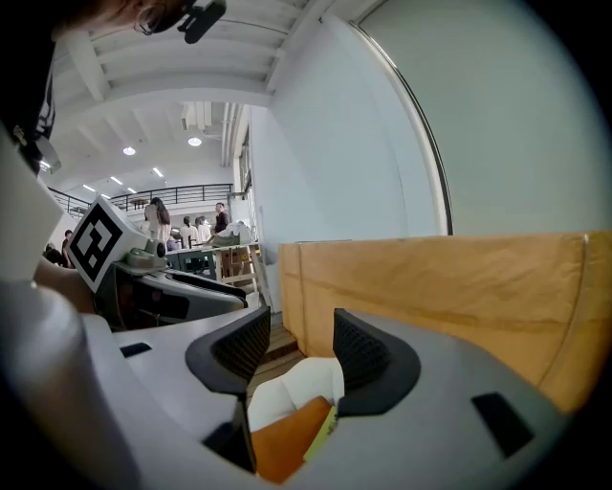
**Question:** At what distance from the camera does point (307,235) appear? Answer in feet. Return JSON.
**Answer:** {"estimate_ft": 3}

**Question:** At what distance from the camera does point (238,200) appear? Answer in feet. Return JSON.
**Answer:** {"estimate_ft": 15}

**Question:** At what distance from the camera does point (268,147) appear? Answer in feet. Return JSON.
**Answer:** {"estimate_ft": 5}

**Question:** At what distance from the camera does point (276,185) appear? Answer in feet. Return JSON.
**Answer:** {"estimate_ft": 5}

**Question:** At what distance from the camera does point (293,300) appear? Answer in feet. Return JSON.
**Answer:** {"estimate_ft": 4}

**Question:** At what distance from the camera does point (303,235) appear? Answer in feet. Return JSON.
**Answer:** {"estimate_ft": 3}

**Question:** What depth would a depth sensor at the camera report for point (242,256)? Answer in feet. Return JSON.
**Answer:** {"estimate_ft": 7}

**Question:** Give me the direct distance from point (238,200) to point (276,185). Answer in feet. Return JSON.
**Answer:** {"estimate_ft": 13}

